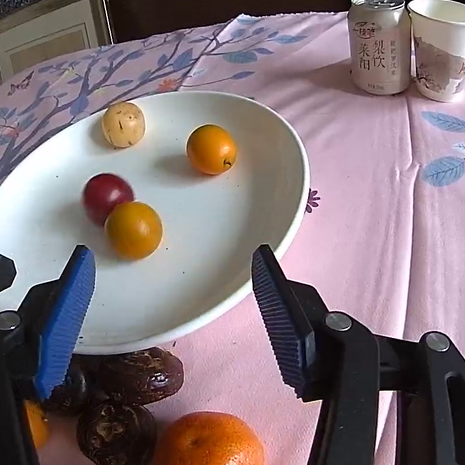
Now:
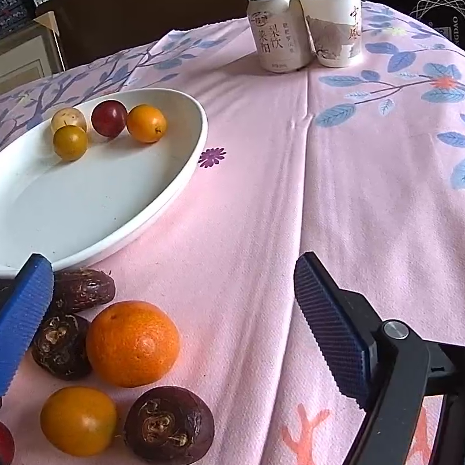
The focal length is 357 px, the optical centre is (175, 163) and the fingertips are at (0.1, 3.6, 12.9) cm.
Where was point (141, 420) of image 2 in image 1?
out of view
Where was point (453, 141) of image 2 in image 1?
out of view
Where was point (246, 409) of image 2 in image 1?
out of view
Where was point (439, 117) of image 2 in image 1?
out of view
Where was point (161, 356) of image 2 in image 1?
out of view
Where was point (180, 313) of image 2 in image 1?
[260, 414]
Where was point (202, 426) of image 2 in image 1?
out of view
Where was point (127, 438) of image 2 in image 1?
out of view
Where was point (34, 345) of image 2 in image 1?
[81, 436]
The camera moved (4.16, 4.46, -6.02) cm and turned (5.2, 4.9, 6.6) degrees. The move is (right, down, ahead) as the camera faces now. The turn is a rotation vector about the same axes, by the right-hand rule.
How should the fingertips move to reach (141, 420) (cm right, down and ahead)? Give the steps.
Same point in image 1: out of view, so can't triangulate
Depth by eye ~ 12.6 cm
Right of the camera ~ -1.5 cm
Down from the camera ~ 11.3 cm
From the fingertips = (right, down, depth) - fingertips = (-1.5, 11.3, 12.6) - (0.1, 3.6, 12.9) = (-1.6, 7.7, -0.3) cm
Between the fingers? no
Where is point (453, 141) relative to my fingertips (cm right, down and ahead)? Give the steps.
Same point in image 1: out of view, so can't triangulate
Depth by eye ~ 19.6 cm
Right of the camera ~ 19.8 cm
Down from the camera ~ -1.6 cm
From the fingertips = (right, down, depth) - fingertips = (19.8, -1.6, 19.6) - (0.1, 3.6, 12.9) = (19.7, -5.2, 6.7) cm
Between the fingers? no
